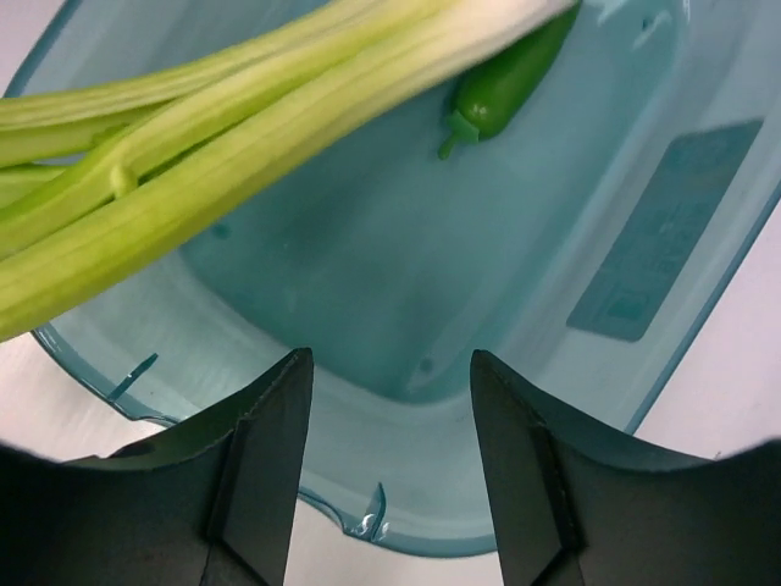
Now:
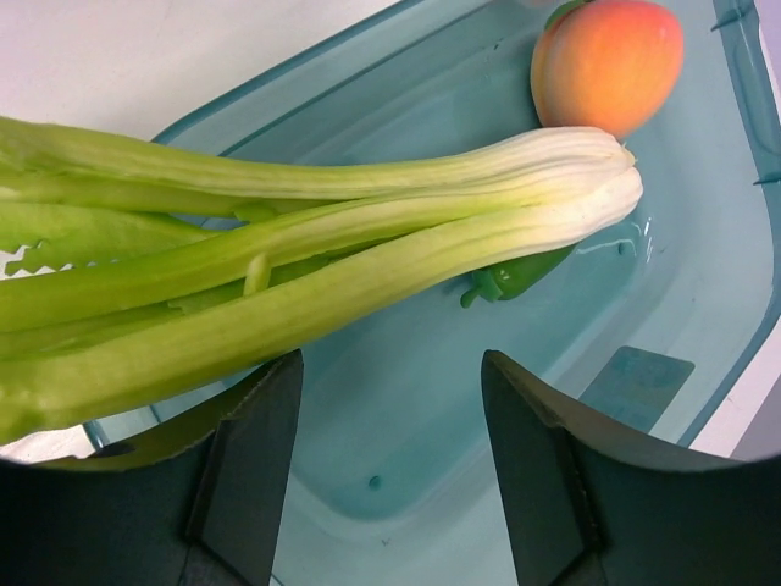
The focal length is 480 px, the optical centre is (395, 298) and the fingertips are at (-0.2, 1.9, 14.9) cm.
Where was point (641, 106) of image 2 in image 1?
out of view
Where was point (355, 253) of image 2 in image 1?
[222, 134]
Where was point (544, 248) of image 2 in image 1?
[472, 53]
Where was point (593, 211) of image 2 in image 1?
out of view
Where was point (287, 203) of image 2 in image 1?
[139, 112]
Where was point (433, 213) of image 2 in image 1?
[305, 64]
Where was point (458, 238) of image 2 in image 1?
[342, 79]
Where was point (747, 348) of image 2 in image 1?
out of view
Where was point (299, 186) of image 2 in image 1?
[142, 92]
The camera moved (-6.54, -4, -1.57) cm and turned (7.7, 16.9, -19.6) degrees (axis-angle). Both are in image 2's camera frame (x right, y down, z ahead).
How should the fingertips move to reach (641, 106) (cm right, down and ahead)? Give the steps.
Match in image 1: out of view, so can't triangulate
Depth ≈ 25.1 cm
Right of the camera ≈ 13.0 cm
Down from the camera ≈ -10.2 cm
From the fingertips = (right, down, depth) − fingertips = (13.0, -10.2, 25.1) − (-0.2, 1.9, 14.9) = (13.2, -12.1, 10.2) cm
Would the fingertips close on that exact spot? no
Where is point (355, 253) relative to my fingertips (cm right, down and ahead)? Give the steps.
Match in image 1: (222, 134)
Lens distortion: small
With the camera's turn undone = (222, 134) rotated by (-7.7, -16.9, 19.6) degrees = (120, 107)
Shift in x = 120 − 355 = -235 px
Pixels from centre = 120 − 395 = -275 px
Depth = (focal length × move right − pixels from centre × move ahead) ÷ shift = (480 × (-6.54) − (-275) × (-1.57)) ÷ (-235) = (-3139.2 − 431.75) ÷ (-235) = -3570.95 ÷ (-235) = 15.2 cm
Right of the camera = (x − centre x) × depth ÷ focal length = (355 − 395) × 15.2 ÷ 480 = -1.3 cm
Down from the camera = (y − centre y) × depth ÷ focal length = (253 − 298) × 15.2 ÷ 480 = -1.4 cm
From the fingertips = (right, down, depth) − fingertips = (-1.3, -1.4, 15.2) − (-0.2, 1.9, 14.9) = (-1.1, -3.3, 0.3) cm
Would the fingertips close on that exact spot? no
